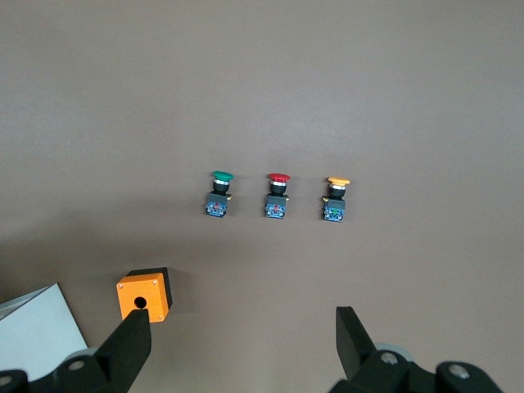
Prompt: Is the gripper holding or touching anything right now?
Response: Nothing that I can see

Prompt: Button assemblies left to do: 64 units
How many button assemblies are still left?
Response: 64 units

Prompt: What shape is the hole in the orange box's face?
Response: Round

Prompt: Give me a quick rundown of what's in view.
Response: Three small push-button-like parts with green, red and yellow caps sit in a row on a plain grey-beige surface. Below them to the left is an orange and black box with a round hole, next to a white angular object at the left edge. Two black gripper fingers show along the bottom.

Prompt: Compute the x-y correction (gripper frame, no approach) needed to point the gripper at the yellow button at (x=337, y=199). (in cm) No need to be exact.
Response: 15 cm right, then 1 cm up.

